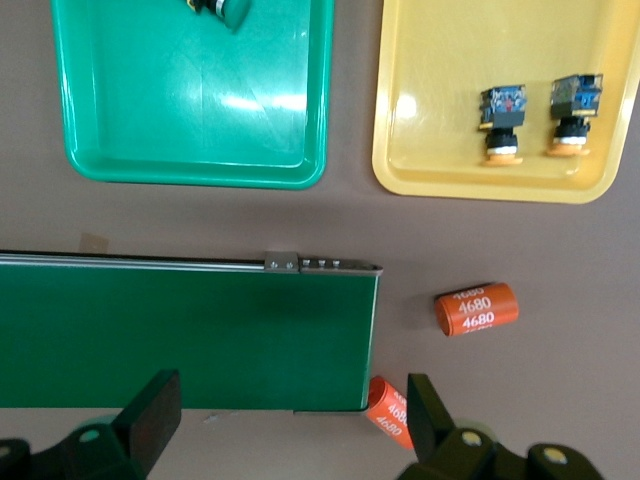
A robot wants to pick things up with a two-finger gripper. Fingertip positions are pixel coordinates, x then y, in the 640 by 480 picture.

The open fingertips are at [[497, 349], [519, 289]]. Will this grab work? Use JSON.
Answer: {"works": false, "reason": "slips"}

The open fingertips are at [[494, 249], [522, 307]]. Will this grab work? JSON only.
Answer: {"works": false, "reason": "slips"}

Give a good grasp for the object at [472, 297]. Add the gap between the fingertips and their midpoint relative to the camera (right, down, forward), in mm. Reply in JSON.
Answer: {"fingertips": [[464, 269], [479, 334]], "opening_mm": 87, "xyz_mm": [175, 72, 453]}

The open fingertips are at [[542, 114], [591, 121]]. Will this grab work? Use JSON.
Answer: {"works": true}

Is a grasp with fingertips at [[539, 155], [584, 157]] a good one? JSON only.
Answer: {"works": false, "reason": "slips"}

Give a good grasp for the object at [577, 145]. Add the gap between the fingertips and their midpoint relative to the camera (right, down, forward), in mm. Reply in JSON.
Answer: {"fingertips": [[559, 159], [573, 72]], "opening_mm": 89, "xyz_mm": [260, -133, 410]}

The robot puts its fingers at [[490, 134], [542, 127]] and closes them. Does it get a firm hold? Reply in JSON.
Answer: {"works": false, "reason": "finger_hits_object"}

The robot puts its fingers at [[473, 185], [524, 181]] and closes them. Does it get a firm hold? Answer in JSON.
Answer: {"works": false, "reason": "misses"}

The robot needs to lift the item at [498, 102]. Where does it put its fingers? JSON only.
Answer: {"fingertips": [[462, 131], [532, 112]]}

